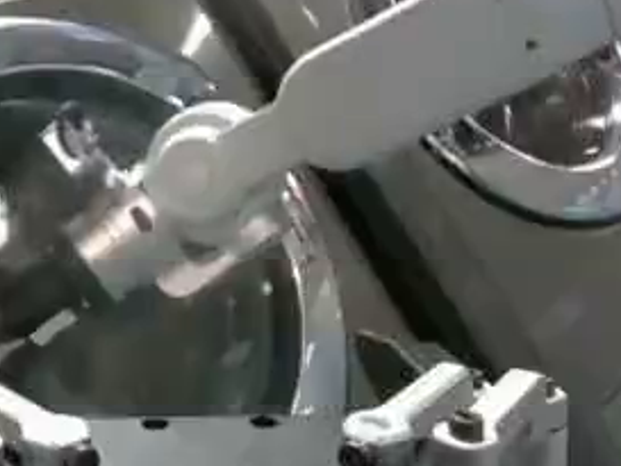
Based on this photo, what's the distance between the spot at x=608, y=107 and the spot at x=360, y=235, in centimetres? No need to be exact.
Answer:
Approximately 52cm
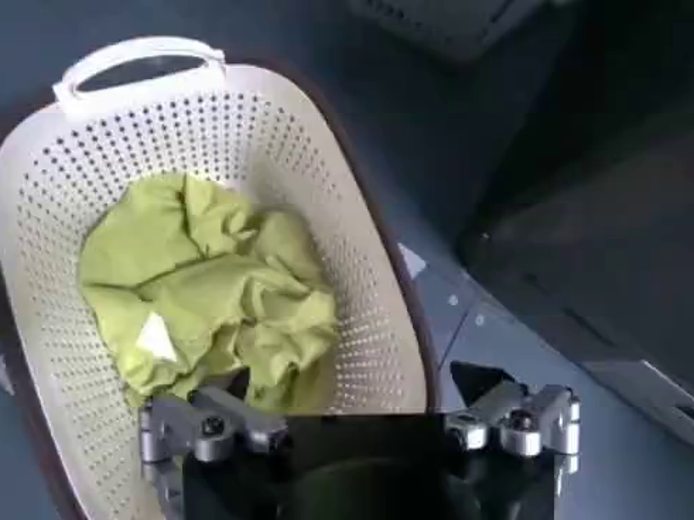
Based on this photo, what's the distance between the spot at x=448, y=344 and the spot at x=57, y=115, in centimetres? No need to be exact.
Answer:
Approximately 49cm
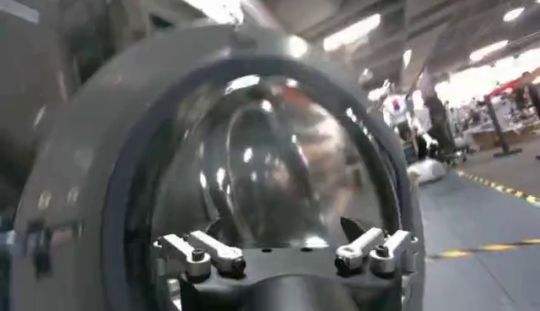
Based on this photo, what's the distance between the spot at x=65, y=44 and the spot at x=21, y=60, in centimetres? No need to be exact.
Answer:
Approximately 7cm
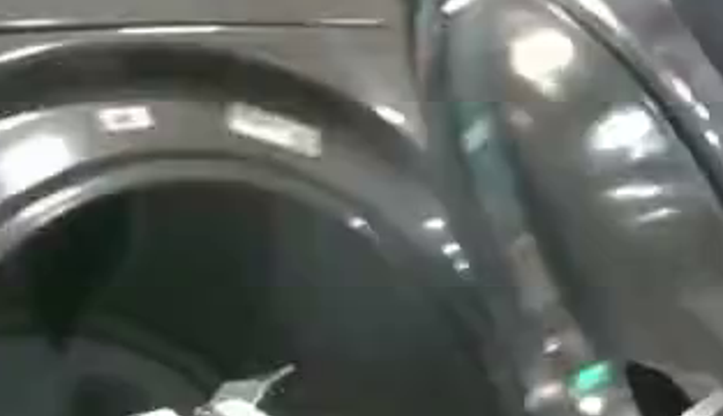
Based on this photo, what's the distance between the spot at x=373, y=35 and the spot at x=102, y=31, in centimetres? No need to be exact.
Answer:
Approximately 27cm
